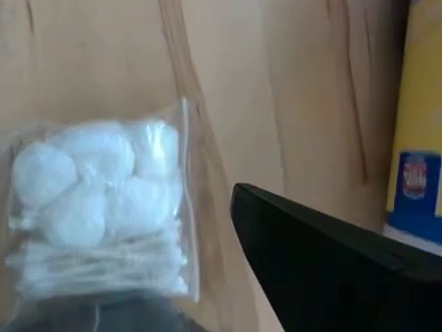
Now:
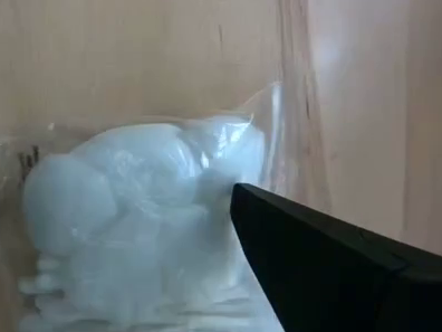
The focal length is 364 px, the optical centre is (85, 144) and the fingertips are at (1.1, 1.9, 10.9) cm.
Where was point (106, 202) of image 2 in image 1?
[70, 174]
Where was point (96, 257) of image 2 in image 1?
[63, 208]
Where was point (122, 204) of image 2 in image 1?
[81, 175]
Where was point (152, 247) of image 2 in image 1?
[101, 202]
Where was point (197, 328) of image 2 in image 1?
[133, 252]
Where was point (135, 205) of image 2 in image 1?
[90, 175]
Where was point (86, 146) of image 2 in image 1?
[57, 138]
